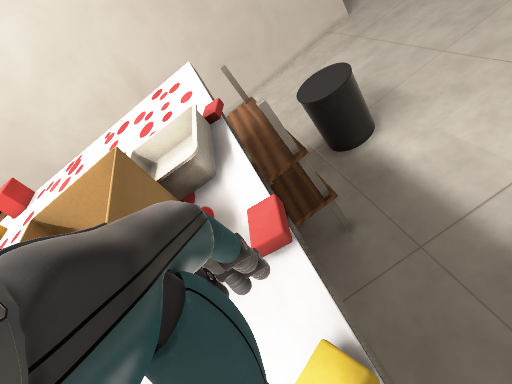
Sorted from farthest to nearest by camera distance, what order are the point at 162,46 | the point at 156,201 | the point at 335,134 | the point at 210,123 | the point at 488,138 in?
the point at 162,46 → the point at 335,134 → the point at 488,138 → the point at 210,123 → the point at 156,201

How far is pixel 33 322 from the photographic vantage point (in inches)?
2.07

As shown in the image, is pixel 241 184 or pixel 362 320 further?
pixel 362 320

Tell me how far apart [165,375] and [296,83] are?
2.433 metres

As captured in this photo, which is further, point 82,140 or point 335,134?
point 82,140

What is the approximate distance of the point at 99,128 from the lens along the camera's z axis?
2515 millimetres

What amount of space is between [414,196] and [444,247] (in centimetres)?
23.4

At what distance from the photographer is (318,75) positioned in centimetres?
148.2

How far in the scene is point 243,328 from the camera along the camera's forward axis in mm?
93

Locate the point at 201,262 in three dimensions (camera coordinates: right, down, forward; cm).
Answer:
(-2.0, 2.6, 11.9)

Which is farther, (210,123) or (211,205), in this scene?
(210,123)

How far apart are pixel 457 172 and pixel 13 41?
8.786ft

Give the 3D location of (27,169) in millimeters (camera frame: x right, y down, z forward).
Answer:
(-1814, -179, 2522)

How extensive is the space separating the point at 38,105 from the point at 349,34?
234.7 centimetres

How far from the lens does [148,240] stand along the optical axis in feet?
0.290

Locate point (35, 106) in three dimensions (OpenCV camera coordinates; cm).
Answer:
(-161.1, -62.5, 232.1)

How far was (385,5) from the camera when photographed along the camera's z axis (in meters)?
2.323

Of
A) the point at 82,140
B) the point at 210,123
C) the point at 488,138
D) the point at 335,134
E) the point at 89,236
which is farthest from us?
the point at 82,140

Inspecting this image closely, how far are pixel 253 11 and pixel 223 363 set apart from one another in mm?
2707

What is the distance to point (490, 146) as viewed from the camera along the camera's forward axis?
43.31 inches

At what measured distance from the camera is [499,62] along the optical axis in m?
1.326

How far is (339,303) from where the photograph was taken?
23.7cm

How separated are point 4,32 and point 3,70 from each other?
0.808ft
